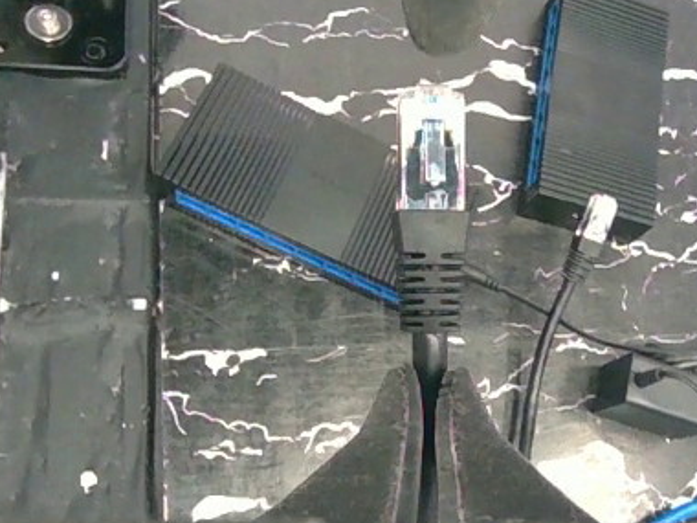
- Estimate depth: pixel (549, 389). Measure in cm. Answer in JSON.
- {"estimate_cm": 38.5}
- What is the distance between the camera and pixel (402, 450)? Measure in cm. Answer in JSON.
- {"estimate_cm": 10.0}
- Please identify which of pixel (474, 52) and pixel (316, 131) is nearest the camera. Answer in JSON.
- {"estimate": "pixel (316, 131)"}
